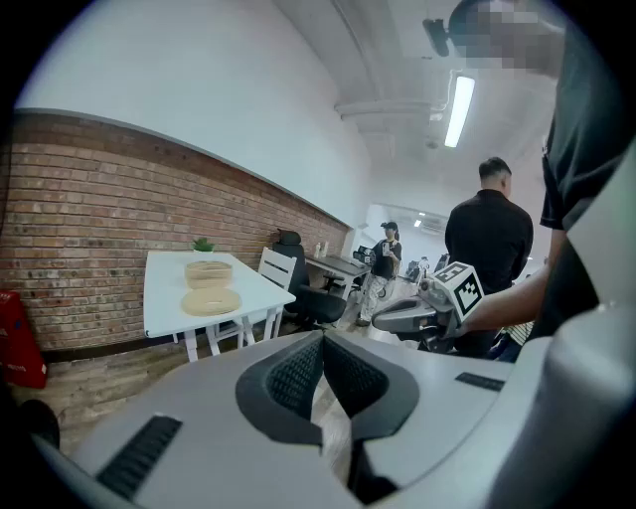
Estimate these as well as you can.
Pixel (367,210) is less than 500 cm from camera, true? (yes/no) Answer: Yes
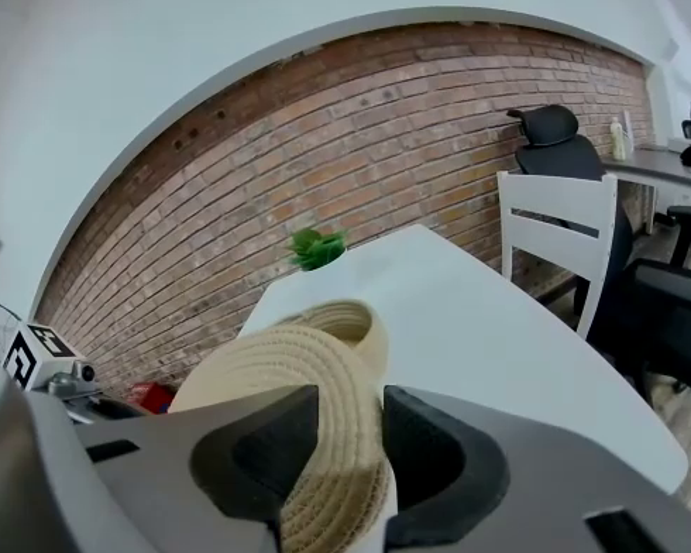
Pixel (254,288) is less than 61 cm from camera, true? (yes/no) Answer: No
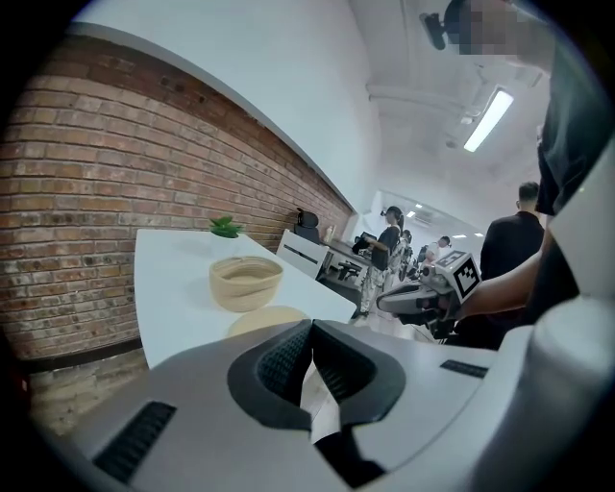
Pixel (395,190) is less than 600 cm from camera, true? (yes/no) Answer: Yes
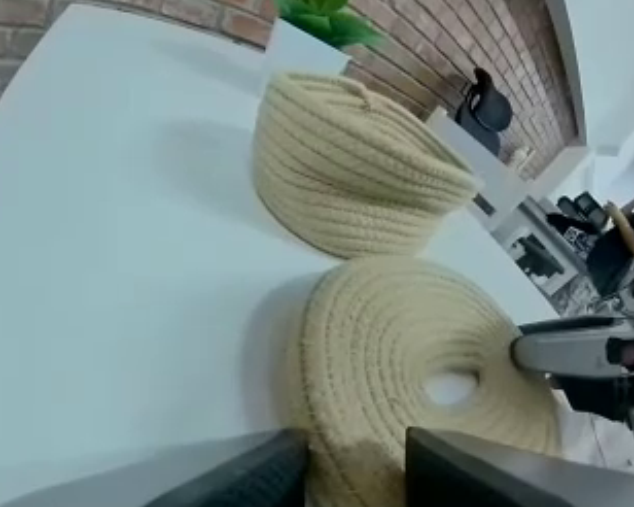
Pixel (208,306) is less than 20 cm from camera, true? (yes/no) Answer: Yes
